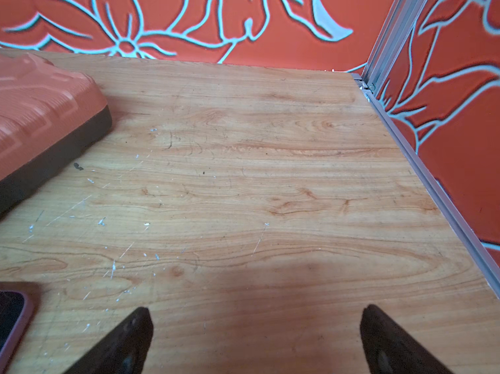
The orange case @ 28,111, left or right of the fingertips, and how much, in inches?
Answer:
Estimate: 7.4 in left.
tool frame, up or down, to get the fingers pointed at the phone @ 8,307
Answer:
Go down.
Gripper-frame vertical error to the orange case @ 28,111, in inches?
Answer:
Move 2.5 in up.
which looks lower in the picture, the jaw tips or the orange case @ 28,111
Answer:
The jaw tips are lower in the picture.
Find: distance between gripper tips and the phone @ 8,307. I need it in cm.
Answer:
approx 16.8 cm
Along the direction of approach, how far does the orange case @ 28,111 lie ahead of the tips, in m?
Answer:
Approx. 0.123 m.
